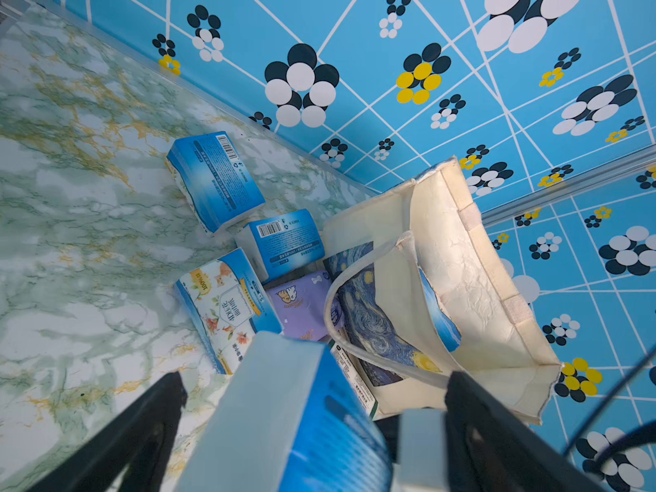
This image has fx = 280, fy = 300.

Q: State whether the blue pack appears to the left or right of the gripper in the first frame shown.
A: left
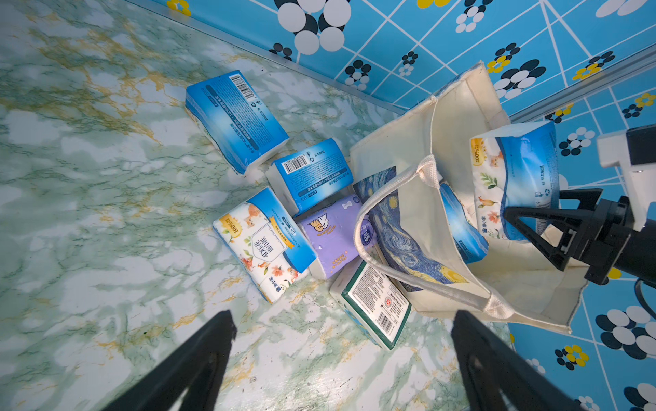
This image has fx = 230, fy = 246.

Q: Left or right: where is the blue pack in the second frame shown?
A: left
